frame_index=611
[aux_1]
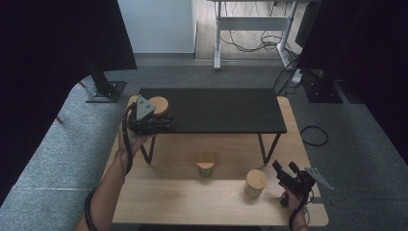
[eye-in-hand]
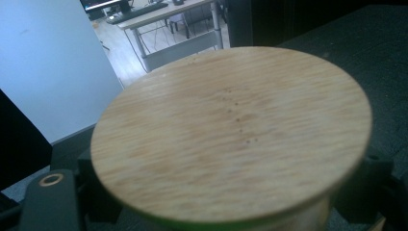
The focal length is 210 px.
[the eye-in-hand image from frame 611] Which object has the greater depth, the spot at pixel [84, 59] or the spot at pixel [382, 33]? spot at pixel [84, 59]
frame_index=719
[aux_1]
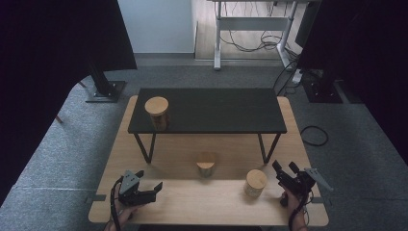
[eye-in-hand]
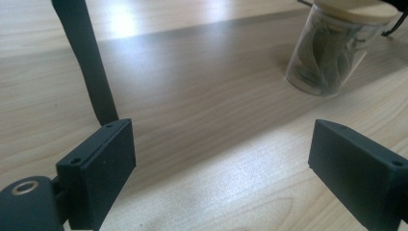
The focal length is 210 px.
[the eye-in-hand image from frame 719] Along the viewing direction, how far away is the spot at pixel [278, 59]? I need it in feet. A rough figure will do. 1
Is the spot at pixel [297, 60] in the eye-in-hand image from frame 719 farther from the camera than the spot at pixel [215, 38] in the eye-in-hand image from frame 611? nope
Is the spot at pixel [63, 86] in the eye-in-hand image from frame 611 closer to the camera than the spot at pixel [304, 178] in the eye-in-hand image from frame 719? nope
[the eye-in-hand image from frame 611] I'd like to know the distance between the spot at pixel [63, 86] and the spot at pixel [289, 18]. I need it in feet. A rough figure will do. 5
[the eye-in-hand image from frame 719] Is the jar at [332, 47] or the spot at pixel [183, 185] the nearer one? spot at pixel [183, 185]
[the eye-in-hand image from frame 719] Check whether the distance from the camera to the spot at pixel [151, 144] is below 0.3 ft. nope
